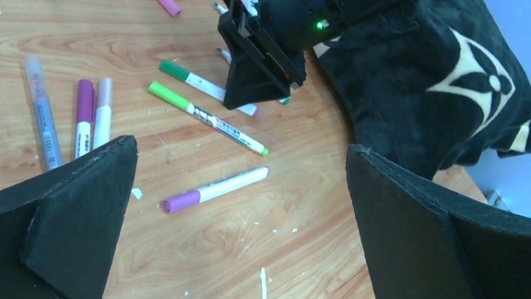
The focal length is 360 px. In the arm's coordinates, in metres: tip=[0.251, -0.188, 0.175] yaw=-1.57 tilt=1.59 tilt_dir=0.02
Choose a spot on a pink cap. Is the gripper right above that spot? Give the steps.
Pink cap: pixel (187, 198)
Where the gripper would land: (114, 259)
Gap right in the picture ≈ 0.045 m
Gap up in the picture ≈ 0.056 m
Picture right, in the arm's axes = (cos(yaw), sin(yaw)) = (cos(-1.57), sin(-1.57)) = (0.001, -1.000)
Picture up, in the arm's axes = (-sin(yaw), cos(yaw)) = (1.000, 0.001)
Move = gap right × picture right + gap up × picture up = 0.045 × (0.001, -1.000) + 0.056 × (1.000, 0.001) = (0.056, -0.045) m
Target = tip + move = (0.251, -0.188) + (0.056, -0.045) = (0.307, -0.233) m
Distance to move = √(0.056² + (-0.045)²) = 0.072 m
Lined up (within 0.02 m)? 0.072 ≥ 0.02, so no
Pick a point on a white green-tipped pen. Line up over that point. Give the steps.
White green-tipped pen: pixel (167, 66)
Where the gripper would land: (114, 259)
Gap right in the picture ≈ 0.002 m
Gap up in the picture ≈ 0.189 m
Picture right, in the arm's axes = (cos(yaw), sin(yaw)) = (cos(-1.57), sin(-1.57)) = (0.001, -1.000)
Picture up, in the arm's axes = (-sin(yaw), cos(yaw)) = (1.000, 0.001)
Move = gap right × picture right + gap up × picture up = 0.002 × (0.001, -1.000) + 0.189 × (1.000, 0.001) = (0.189, -0.002) m
Target = tip + move = (0.251, -0.188) + (0.189, -0.002) = (0.440, -0.190) m
Distance to move = √(0.189² + (-0.002)²) = 0.189 m
Lined up before the move (within 0.02 m)? 0.189 ≥ 0.02, so no
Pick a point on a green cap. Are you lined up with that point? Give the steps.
Green cap: pixel (159, 89)
Where the gripper would land: (114, 259)
Gap right in the picture ≈ -0.001 m
Gap up in the picture ≈ 0.155 m
Picture right, in the arm's axes = (cos(yaw), sin(yaw)) = (cos(-1.57), sin(-1.57)) = (0.001, -1.000)
Picture up, in the arm's axes = (-sin(yaw), cos(yaw)) = (1.000, 0.001)
Move = gap right × picture right + gap up × picture up = -0.001 × (0.001, -1.000) + 0.155 × (1.000, 0.001) = (0.155, 0.001) m
Target = tip + move = (0.251, -0.188) + (0.155, 0.001) = (0.406, -0.187) m
Distance to move = √(0.155² + 0.001²) = 0.155 m
Lined up (within 0.02 m)? 0.155 ≥ 0.02, so no
